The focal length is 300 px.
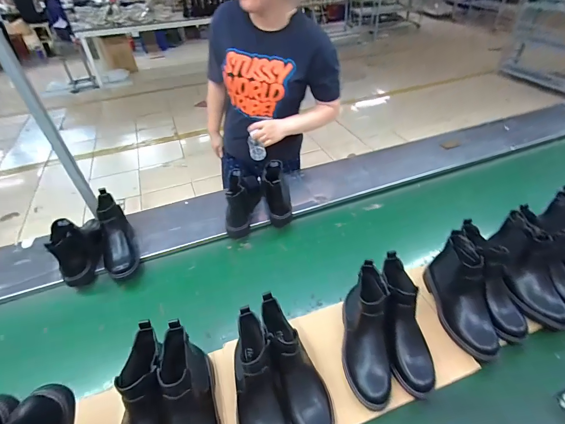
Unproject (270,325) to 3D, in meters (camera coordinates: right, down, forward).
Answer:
(-0.023, 0.226, 0.603)

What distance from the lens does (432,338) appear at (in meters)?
0.709

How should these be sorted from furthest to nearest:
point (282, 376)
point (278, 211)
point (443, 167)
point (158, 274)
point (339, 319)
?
point (443, 167)
point (278, 211)
point (158, 274)
point (339, 319)
point (282, 376)

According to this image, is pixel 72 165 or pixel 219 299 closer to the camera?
pixel 219 299

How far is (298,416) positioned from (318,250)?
43.5 centimetres

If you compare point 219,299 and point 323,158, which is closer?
point 219,299

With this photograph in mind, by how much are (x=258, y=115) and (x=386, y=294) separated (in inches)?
30.63

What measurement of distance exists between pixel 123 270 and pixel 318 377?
57.2 centimetres

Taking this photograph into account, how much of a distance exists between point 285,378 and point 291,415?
0.063m

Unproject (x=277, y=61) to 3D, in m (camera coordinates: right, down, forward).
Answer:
(-0.015, -0.504, 1.012)

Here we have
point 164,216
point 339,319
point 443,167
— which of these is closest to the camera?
point 339,319

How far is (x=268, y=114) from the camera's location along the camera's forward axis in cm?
111.0

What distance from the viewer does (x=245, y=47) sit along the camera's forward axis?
1100 mm

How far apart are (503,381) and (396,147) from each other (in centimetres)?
96.4

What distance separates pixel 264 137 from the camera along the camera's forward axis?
3.528 ft

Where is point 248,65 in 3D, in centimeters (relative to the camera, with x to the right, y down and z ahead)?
(-11.8, -50.0, 103.4)

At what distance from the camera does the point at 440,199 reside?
41.02 inches

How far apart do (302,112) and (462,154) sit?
26.46 inches

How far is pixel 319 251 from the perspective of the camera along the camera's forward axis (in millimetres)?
902

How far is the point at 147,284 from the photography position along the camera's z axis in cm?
84.7

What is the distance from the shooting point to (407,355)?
63.9cm

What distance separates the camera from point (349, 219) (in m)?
1.031

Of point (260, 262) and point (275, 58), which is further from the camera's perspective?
point (275, 58)
